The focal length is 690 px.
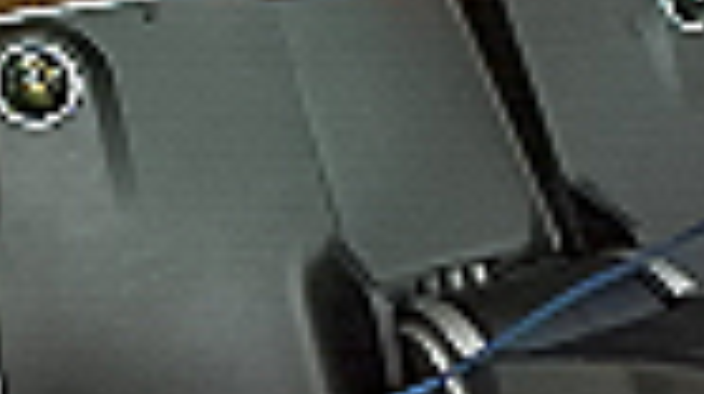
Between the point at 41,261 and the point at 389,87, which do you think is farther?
the point at 389,87

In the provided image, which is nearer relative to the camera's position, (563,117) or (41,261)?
(41,261)

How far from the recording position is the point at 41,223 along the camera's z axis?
396 mm

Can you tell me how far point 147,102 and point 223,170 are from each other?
6.6cm

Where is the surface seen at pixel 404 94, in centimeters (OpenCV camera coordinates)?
(4.0, -8.0, 54.4)

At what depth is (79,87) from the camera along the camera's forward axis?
41.1 centimetres

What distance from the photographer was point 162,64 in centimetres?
44.1

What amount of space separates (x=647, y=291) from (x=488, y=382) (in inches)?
4.71

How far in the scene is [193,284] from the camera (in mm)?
418

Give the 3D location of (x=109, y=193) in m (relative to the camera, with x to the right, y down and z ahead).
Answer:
(-0.151, -0.002, 0.413)

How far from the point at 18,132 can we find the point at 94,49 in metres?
0.073

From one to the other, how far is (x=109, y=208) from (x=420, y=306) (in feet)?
0.644

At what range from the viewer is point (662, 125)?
23.39 inches

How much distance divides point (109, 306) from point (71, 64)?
152 mm

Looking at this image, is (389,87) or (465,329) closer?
(465,329)

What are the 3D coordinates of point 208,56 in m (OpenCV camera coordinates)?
(-0.097, -0.094, 0.452)

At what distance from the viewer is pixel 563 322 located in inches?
15.11

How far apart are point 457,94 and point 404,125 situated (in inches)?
2.30

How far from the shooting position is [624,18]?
1.984 feet

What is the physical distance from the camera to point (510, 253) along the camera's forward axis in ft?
1.763

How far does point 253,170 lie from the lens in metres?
0.447
